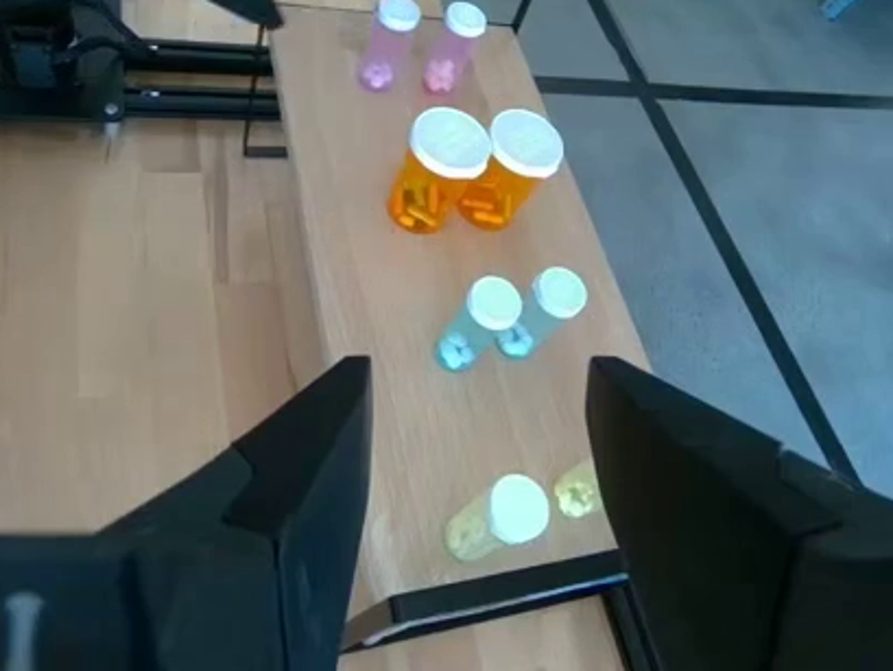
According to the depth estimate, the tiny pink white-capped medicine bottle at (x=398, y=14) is 44.6 centimeters from the camera.
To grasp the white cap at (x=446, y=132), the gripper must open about 4.4 centimeters.
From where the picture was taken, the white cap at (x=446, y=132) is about 39.3 centimeters away.
